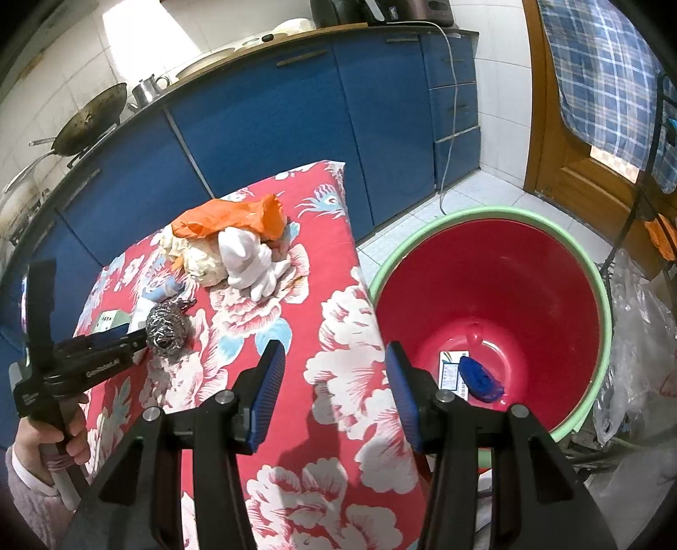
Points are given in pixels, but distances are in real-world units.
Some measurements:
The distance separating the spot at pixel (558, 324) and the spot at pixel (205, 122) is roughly 30.5 inches.
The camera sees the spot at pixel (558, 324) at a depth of 8.8 inches.
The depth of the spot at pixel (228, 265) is 7.9 inches.
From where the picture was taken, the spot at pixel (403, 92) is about 27.9 inches away.
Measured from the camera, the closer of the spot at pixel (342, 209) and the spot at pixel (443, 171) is the spot at pixel (342, 209).
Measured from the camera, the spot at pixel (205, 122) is 19.2 inches away.
